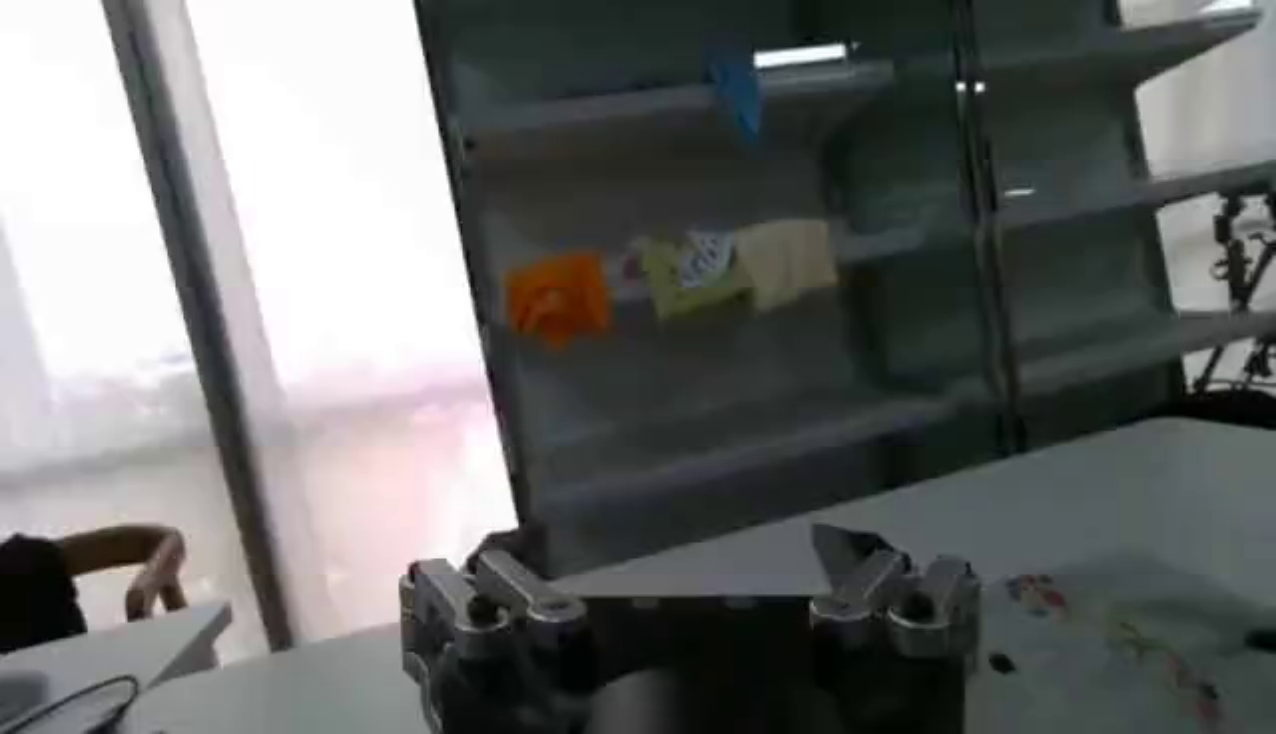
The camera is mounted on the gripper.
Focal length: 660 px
For a 9 cm opening, is the cloth located at [555, 290] narrow enough?
no

distance camera the cloth located at [555, 290]
That's 117.2 cm.

